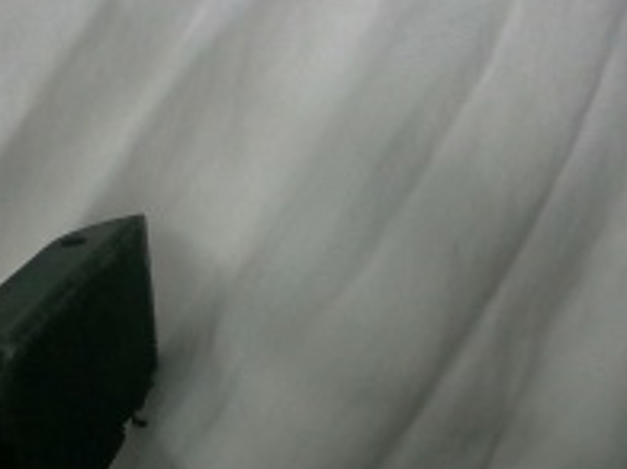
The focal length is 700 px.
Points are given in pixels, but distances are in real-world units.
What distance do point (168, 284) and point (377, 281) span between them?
0.042 metres

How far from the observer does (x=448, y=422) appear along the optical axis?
0.126m

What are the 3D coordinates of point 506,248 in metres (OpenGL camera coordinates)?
(0.037, -0.003, -0.133)

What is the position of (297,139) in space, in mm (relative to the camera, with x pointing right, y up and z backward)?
(-3, 20, -146)

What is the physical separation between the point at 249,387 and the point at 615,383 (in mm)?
67

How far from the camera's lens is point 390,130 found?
142mm

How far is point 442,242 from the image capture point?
134 mm

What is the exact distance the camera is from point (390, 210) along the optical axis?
13.7 cm

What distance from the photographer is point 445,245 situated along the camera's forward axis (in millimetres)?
134

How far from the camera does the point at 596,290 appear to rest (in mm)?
130

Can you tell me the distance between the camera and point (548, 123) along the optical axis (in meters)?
0.139

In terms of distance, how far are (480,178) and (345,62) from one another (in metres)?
0.039

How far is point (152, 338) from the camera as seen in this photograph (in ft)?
0.376

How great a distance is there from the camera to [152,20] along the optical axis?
0.521 ft

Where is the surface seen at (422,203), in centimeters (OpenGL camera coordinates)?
(2.2, 0.6, -13.7)

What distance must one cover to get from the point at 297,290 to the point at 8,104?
0.076 m

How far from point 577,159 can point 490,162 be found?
0.018 meters

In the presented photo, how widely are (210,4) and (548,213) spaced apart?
0.087 m
